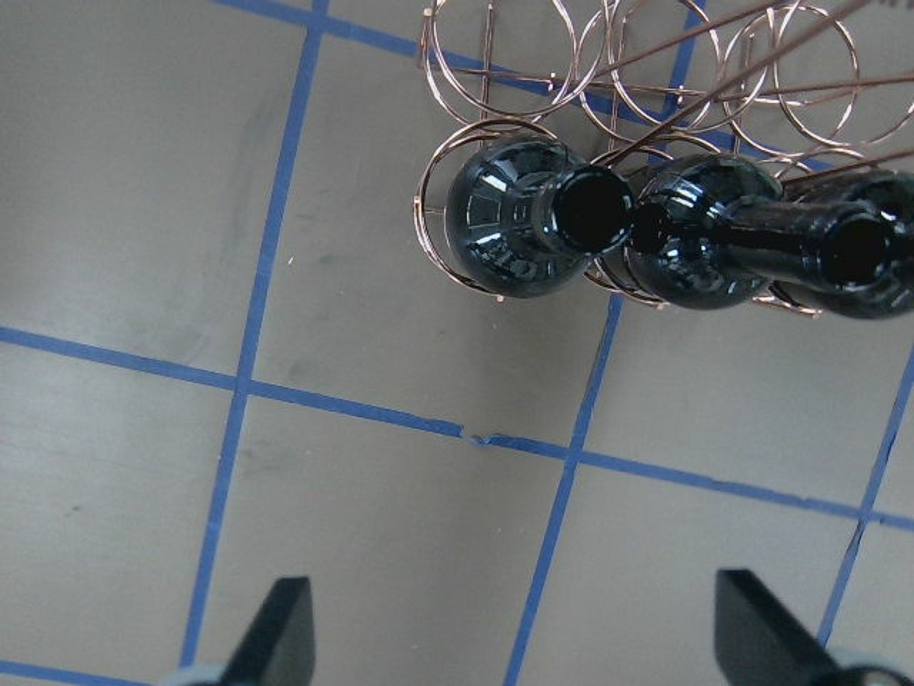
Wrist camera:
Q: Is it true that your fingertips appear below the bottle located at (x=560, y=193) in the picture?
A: yes
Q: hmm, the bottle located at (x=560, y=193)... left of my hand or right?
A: right
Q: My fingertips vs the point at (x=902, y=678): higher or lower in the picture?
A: higher
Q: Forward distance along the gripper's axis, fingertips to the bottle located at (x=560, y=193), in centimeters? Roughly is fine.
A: 5
